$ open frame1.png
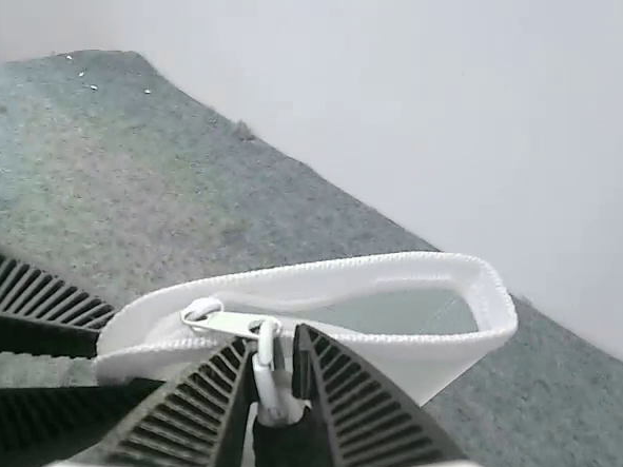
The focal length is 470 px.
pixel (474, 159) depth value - 469 mm
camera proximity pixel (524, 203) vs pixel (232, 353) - pixel (232, 353)
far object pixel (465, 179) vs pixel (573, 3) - pixel (465, 179)
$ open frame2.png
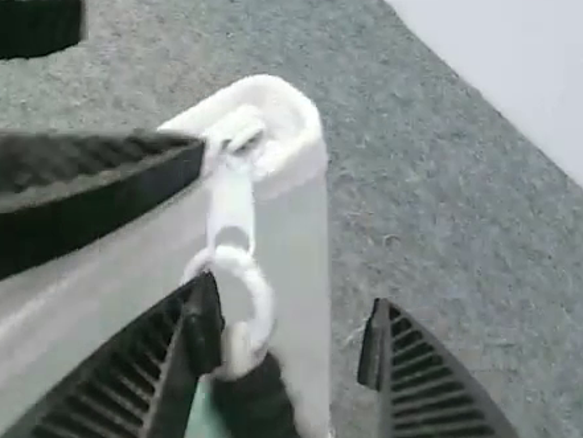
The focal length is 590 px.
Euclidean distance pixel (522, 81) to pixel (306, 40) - 169 mm
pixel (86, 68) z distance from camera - 323 mm
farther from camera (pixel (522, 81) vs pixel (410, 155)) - pixel (522, 81)
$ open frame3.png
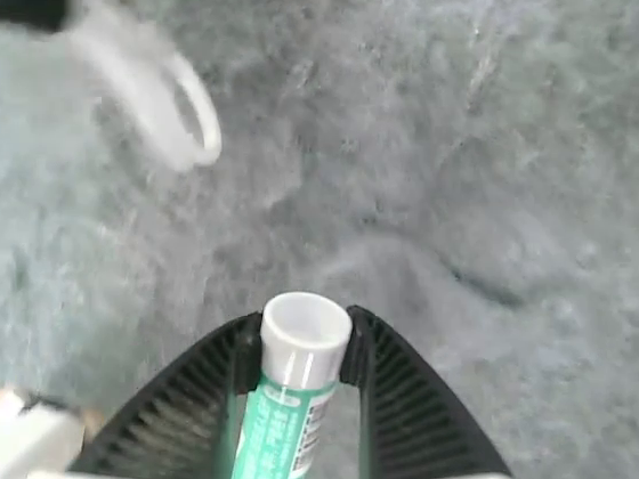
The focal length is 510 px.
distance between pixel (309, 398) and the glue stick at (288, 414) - 6 mm
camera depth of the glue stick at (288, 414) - 120 mm
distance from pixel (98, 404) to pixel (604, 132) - 255 mm
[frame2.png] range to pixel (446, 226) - 348 mm
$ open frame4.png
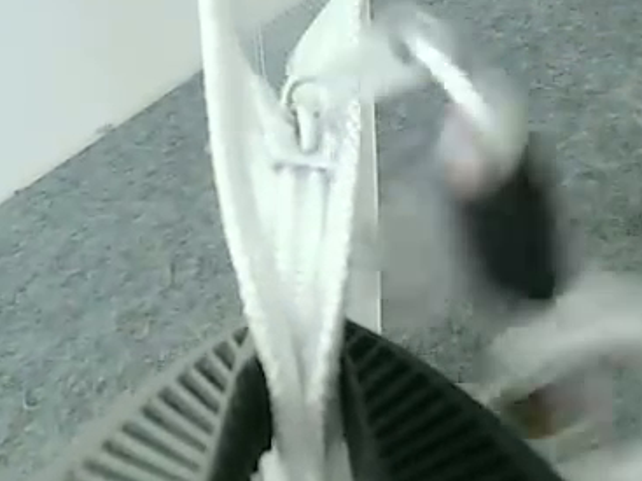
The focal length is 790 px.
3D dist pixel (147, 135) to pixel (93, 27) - 92 mm
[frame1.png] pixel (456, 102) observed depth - 459 mm
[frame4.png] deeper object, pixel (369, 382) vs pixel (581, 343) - pixel (581, 343)
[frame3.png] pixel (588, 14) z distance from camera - 185 mm
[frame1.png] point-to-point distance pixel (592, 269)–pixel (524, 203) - 86 mm
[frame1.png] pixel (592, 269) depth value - 443 mm
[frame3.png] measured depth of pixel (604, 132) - 194 mm
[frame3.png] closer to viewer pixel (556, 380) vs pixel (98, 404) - pixel (556, 380)
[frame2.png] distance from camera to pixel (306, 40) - 375 mm
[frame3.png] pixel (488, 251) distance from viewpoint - 210 mm
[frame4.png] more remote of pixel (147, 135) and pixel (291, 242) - pixel (147, 135)
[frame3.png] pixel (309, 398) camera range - 120 mm
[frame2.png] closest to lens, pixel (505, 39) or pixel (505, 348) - pixel (505, 348)
